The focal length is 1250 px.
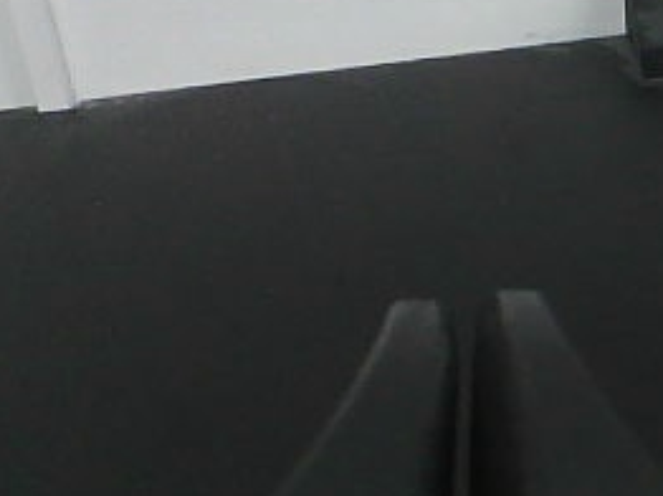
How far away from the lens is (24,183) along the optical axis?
854 mm

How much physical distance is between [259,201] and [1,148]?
0.236m

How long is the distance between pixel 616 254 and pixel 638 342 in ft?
0.267

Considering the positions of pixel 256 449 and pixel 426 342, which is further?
pixel 256 449

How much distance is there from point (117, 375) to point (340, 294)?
11.6 centimetres

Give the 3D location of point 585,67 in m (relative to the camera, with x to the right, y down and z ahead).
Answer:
(0.178, -0.126, 0.862)

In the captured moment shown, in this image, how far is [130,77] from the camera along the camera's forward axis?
0.956 metres

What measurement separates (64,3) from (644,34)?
0.421 meters

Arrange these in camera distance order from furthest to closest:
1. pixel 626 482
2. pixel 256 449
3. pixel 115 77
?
pixel 115 77 → pixel 256 449 → pixel 626 482

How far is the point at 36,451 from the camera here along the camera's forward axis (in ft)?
1.967

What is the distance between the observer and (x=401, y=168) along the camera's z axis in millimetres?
779

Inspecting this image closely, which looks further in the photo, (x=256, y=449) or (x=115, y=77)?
(x=115, y=77)

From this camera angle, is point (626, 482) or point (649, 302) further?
point (649, 302)

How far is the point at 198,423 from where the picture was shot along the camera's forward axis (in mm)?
594

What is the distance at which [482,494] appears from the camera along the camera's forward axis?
0.384 ft

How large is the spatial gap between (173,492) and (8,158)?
0.407 metres

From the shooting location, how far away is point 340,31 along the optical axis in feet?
3.034

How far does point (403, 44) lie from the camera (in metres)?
0.925

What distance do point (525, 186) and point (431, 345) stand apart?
635mm

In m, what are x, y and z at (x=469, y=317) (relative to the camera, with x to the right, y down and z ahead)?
(0.068, 0.034, 0.626)

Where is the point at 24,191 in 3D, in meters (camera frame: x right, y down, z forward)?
(-0.198, -0.039, 0.846)

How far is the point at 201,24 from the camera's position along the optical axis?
93.0 cm

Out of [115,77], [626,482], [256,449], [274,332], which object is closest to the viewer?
[626,482]
